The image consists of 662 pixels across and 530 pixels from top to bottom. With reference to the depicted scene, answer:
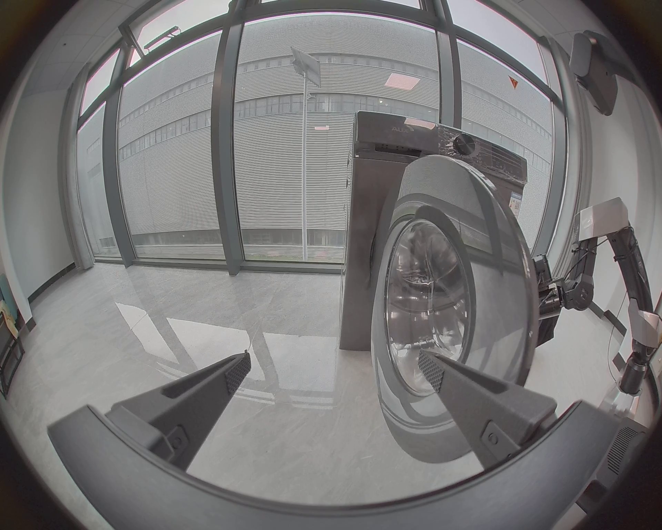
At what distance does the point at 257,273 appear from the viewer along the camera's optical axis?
1.320m

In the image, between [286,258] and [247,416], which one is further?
[286,258]

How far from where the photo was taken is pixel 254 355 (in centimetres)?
68.0

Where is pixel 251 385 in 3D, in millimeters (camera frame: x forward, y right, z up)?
(555, -292, -445)

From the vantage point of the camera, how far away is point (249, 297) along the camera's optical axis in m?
1.035

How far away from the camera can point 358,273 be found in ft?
1.781

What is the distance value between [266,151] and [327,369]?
1.288 metres

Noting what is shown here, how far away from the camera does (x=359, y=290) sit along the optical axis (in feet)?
1.869

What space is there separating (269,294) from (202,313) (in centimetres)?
41.3

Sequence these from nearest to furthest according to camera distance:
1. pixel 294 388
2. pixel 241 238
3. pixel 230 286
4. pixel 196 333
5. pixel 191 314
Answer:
pixel 294 388 → pixel 196 333 → pixel 191 314 → pixel 230 286 → pixel 241 238

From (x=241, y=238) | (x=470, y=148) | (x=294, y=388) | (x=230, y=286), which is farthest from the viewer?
(x=241, y=238)

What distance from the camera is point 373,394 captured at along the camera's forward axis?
0.550m

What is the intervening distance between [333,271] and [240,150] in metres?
1.090

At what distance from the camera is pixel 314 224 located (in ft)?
4.083

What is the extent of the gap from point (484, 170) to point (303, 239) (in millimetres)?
1125

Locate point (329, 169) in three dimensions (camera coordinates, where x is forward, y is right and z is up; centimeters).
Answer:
(107.8, -1.0, 61.2)

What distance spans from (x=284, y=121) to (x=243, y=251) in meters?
0.988

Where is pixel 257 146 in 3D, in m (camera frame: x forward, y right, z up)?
(1.012, -0.489, 0.784)

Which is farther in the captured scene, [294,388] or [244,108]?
[244,108]

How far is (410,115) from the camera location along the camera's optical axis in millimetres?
883

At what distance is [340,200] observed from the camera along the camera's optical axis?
1166mm

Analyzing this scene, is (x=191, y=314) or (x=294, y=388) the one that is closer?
(x=294, y=388)

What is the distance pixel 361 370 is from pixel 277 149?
1313 millimetres
